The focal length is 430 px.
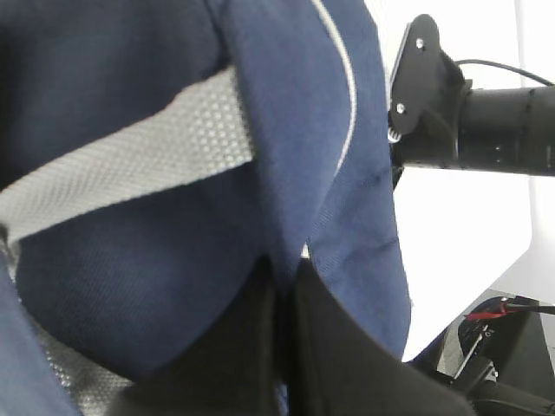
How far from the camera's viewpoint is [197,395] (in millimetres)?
56

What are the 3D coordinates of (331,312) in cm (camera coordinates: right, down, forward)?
(1.1, 2.4, 8.8)

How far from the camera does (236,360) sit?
68 mm

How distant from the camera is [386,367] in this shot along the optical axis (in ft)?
0.221

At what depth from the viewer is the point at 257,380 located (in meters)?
0.062

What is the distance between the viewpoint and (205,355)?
7.0cm

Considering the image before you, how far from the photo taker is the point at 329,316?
3.37 inches

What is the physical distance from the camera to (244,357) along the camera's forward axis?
0.227ft

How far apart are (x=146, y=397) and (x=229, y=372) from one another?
1.3 cm

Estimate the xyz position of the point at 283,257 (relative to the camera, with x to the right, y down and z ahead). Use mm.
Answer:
(1, 16, 107)

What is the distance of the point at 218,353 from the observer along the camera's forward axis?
0.071 meters

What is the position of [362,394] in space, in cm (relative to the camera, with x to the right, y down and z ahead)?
(1.1, 2.7, 5.8)

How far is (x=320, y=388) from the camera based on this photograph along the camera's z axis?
0.060 m
